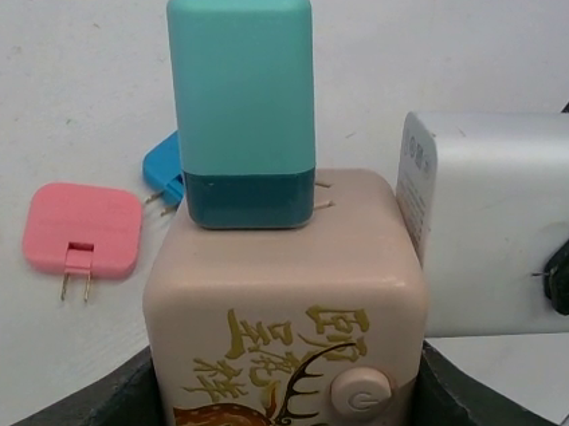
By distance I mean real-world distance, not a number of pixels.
How far do you reckon the spot at pixel (167, 247) is from the spot at pixel (427, 240)? Tell me briefly. Answer: Just about 6 cm.
Which is the far one, the spot at pixel (93, 201) or the spot at pixel (395, 335)? Tell me briefly. Answer: the spot at pixel (93, 201)
What's the camera depth reading for the spot at pixel (91, 54)? Tell me briefly. Answer: Roughly 40 cm.
Guess how far the spot at pixel (427, 240) is from the lens. Tell me briefly. Answer: Close to 11 cm.
From the camera, how far is the spot at pixel (353, 280)? Tell me briefly. Answer: About 10 cm.
Please compute the straight-line distance between the spot at pixel (353, 280) and the spot at pixel (93, 201). Tell me briefly. Answer: roughly 27 cm
In terms of distance from the camera, does the spot at pixel (167, 247) exceed the spot at pixel (353, 190)? Return a boolean. Answer: false
How much is the distance from the spot at pixel (353, 190) to the spot at pixel (395, 335)? Tell me briefly. Answer: About 4 cm apart.
